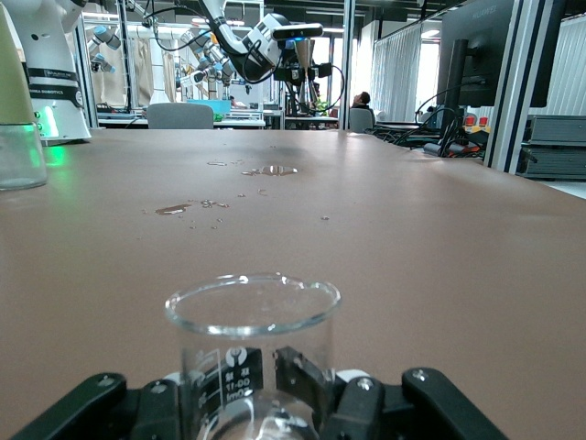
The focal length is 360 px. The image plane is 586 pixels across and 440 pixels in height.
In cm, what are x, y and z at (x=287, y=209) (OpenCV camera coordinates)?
(-0.9, -1.4, 41.5)

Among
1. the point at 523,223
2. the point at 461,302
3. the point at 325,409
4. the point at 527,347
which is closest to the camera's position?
the point at 325,409

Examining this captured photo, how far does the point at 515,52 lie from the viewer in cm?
57.1

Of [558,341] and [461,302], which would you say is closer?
[558,341]

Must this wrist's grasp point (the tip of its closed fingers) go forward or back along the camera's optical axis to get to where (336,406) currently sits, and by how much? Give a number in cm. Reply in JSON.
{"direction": "back", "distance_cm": 5.2}

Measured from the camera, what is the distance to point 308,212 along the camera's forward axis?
15.93 inches

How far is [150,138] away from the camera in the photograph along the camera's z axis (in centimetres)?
119.0

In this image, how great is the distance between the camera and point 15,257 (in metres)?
0.271

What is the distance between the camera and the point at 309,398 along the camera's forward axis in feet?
0.351

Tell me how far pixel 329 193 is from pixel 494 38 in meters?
0.893

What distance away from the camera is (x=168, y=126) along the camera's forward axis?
244.1 centimetres

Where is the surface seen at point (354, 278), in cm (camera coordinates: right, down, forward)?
(4.2, 4.0, 25.1)

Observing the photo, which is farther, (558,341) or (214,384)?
(558,341)

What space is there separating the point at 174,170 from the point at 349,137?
90.4cm

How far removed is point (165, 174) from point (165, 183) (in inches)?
3.07

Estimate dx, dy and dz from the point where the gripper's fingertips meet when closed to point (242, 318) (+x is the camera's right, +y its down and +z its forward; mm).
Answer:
(-18, -6, 32)

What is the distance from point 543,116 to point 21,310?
820 mm

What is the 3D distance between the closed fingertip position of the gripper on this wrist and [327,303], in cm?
6.6

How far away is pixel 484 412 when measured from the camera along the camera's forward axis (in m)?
0.141

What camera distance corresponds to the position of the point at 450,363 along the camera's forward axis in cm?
16.8

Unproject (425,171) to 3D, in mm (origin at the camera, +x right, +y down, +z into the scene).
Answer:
(248, -94, 673)

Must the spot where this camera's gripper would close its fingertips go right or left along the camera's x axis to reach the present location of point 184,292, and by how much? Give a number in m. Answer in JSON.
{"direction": "left", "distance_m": 0.059}

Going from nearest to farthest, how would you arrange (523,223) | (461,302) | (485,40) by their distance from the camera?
(461,302) → (523,223) → (485,40)

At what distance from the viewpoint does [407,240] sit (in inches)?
12.85

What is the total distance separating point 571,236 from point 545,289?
0.144m

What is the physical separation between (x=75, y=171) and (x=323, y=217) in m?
0.472

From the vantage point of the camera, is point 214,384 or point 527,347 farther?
point 527,347
